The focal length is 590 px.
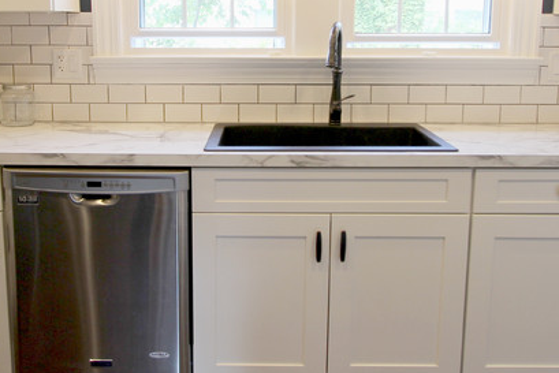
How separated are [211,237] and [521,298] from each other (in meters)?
1.09

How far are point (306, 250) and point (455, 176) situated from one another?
558 millimetres

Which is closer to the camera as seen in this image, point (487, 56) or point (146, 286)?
point (146, 286)

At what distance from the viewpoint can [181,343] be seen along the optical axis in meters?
2.10

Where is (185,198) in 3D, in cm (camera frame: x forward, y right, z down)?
(200, -32, 3)

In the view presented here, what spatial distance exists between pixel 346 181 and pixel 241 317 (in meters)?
0.60

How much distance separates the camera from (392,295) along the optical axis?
212 centimetres

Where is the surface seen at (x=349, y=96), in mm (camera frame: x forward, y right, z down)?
(2418, 281, -379)

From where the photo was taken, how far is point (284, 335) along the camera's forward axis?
7.03ft

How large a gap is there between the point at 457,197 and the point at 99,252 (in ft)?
3.98

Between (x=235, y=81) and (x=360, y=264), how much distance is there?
943 millimetres

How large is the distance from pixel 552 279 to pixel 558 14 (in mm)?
1131

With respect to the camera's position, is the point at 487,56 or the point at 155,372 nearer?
the point at 155,372

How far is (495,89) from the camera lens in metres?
2.56

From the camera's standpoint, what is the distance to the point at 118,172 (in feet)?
6.39

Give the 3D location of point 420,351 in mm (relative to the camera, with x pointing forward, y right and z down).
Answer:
(2180, 485, 563)

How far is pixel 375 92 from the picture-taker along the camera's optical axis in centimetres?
255

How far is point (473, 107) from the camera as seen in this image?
258 centimetres

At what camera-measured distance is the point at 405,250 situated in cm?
208

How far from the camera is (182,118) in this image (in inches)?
99.4
